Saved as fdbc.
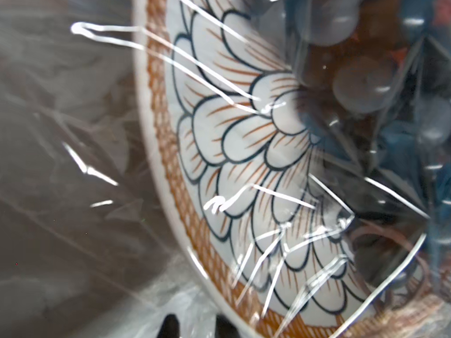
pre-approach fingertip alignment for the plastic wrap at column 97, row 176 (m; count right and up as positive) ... -0.03, 0.04
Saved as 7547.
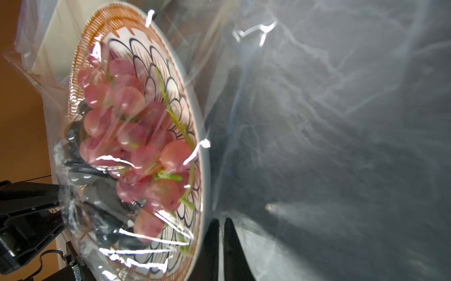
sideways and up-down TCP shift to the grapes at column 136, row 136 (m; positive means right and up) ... -0.05, 0.04
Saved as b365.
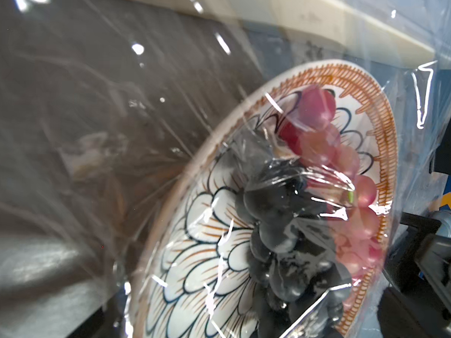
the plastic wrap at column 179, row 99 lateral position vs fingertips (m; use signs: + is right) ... -0.03
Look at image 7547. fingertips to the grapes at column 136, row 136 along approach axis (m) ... 0.03
